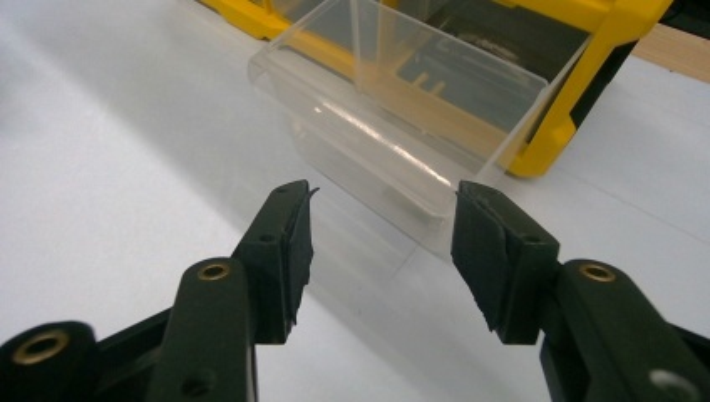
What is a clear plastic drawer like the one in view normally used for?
Storing small items
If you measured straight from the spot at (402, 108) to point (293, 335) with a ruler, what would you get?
I get 16.8 cm.
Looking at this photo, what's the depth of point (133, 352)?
I'd estimate 6.3 cm.
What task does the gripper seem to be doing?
Opening or closing a drawer
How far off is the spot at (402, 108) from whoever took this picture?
The camera is 26.2 cm from the spot at (402, 108).
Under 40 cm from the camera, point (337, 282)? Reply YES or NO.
YES
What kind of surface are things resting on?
They are resting on a smooth, white surface.
